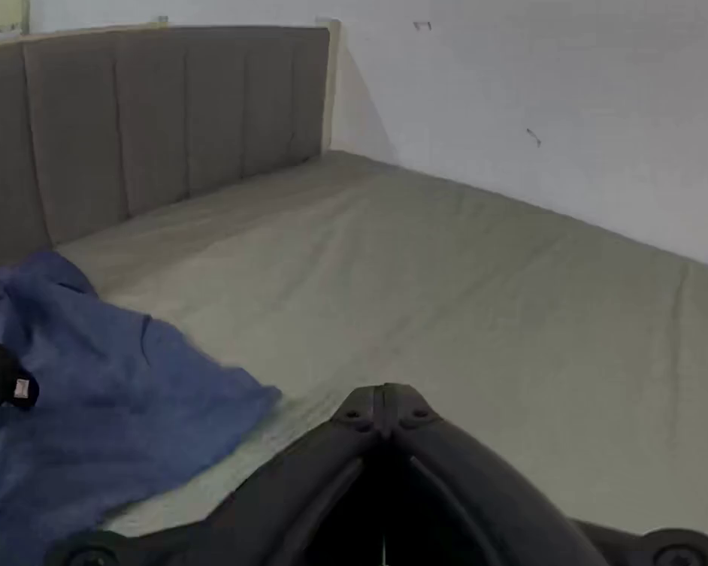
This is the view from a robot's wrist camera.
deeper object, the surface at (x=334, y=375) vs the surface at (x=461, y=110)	The surface at (x=461, y=110)
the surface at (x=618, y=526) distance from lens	31 cm
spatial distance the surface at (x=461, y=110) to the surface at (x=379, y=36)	30 cm
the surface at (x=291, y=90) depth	98 cm
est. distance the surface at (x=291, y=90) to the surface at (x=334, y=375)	78 cm
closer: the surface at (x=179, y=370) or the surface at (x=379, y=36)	The surface at (x=179, y=370)
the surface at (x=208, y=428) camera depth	40 cm
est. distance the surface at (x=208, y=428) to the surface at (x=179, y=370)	9 cm
